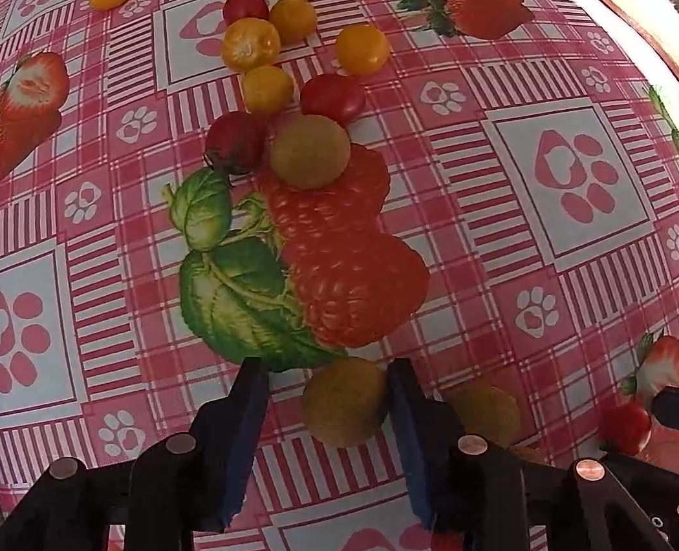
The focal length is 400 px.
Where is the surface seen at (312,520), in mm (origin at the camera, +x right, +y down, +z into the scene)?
(-9, 83, 117)

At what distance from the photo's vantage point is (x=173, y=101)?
0.15 meters

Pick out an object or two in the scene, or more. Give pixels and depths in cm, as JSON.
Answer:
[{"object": "desk", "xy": [549, 227], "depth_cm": 14.3}, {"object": "brownish-green fruit", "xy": [345, 400], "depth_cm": 11.0}]

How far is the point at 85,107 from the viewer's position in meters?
0.15

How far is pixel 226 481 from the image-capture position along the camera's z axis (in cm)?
7.1

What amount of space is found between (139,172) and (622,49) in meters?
0.28

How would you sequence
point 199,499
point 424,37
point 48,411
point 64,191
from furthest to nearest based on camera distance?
point 424,37
point 64,191
point 48,411
point 199,499

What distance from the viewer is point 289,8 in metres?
0.14

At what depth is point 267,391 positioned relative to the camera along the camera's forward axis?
11.6cm

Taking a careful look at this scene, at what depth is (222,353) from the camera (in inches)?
5.04

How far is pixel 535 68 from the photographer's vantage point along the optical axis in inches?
6.31

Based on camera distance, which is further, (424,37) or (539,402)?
(424,37)

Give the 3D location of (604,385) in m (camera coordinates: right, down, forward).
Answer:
(0.106, 0.044, 0.129)

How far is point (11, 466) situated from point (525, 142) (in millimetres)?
262

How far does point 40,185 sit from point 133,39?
0.09 m

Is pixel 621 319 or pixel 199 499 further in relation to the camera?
pixel 621 319

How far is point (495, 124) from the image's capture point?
15.1cm

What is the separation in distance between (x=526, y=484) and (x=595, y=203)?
0.13 metres
